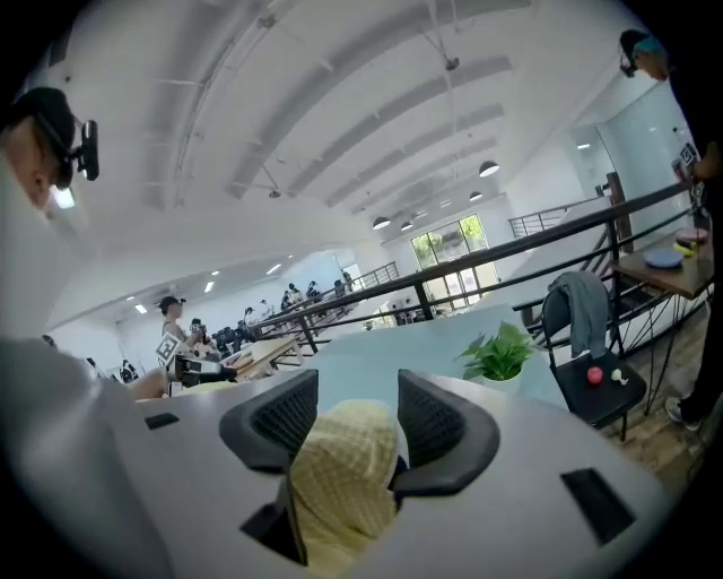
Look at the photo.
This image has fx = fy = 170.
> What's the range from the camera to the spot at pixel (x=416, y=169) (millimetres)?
It's roughly 4917 mm from the lens.
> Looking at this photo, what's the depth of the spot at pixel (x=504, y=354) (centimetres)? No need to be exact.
About 32 cm.
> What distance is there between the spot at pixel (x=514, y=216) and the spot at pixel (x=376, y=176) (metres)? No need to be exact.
Around 6.05 m, point to point.
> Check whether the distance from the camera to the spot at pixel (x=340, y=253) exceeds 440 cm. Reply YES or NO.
YES
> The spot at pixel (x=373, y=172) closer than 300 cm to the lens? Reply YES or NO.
NO
